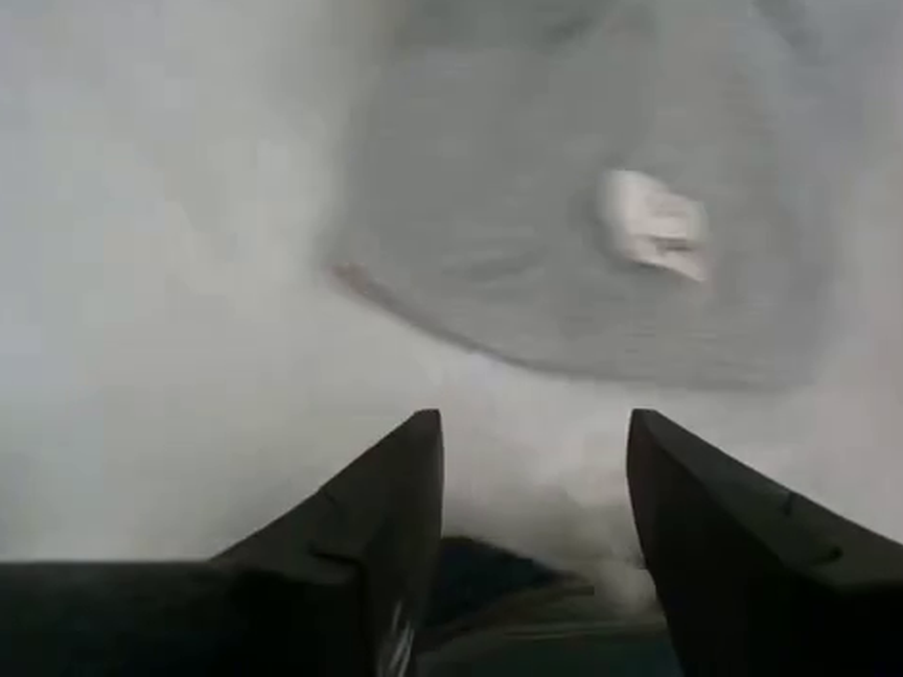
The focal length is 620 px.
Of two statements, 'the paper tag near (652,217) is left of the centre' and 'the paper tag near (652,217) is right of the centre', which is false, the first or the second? the first
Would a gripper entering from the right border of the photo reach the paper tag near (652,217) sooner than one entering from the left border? yes
